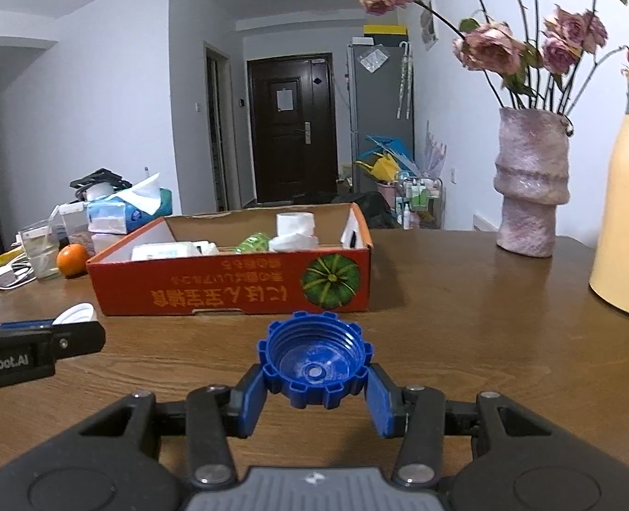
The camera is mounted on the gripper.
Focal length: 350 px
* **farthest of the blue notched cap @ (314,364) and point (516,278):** Point (516,278).
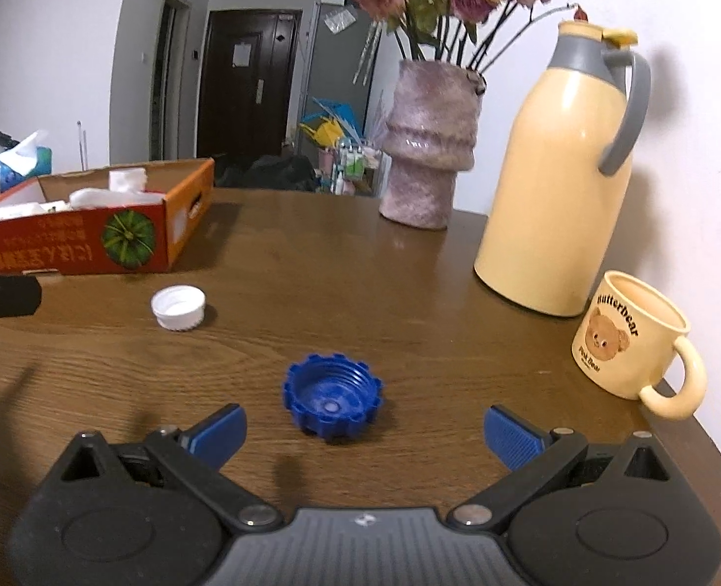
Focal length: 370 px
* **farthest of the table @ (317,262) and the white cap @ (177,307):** The table.
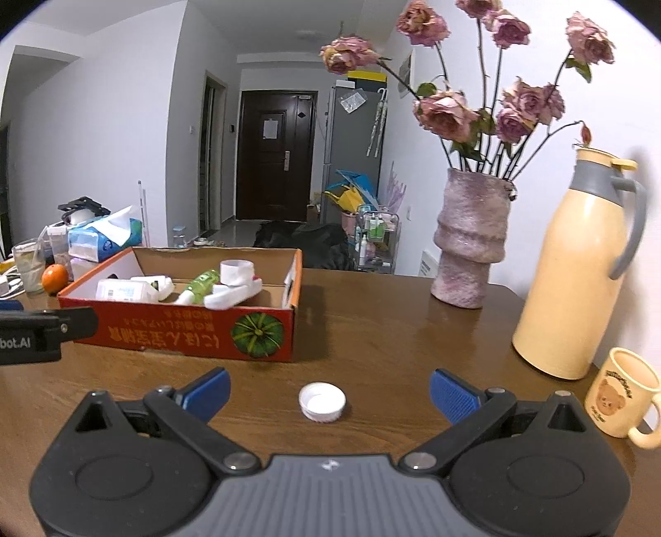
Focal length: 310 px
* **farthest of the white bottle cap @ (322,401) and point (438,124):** Point (438,124).
